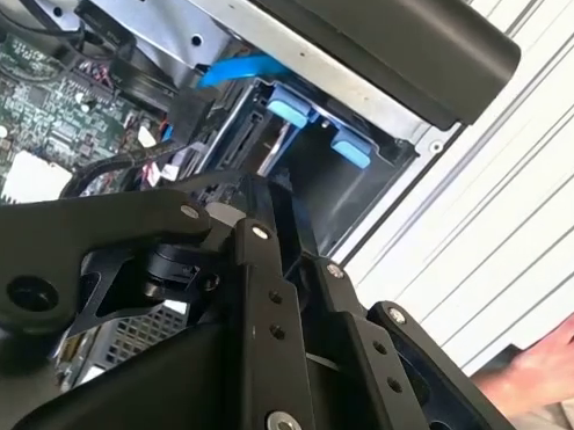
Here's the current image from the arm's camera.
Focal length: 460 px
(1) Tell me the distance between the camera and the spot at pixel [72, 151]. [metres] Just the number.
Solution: 0.323
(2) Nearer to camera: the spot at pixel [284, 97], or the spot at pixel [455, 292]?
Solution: spot at pixel [284, 97]
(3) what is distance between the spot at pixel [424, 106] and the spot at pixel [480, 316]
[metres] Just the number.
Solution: 0.329
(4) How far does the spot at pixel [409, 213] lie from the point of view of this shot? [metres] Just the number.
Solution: 0.384
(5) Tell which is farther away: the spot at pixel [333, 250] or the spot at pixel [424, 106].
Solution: spot at pixel [333, 250]
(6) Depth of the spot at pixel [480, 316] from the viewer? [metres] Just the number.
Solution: 0.439
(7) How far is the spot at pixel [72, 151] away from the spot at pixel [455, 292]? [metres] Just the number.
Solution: 0.343
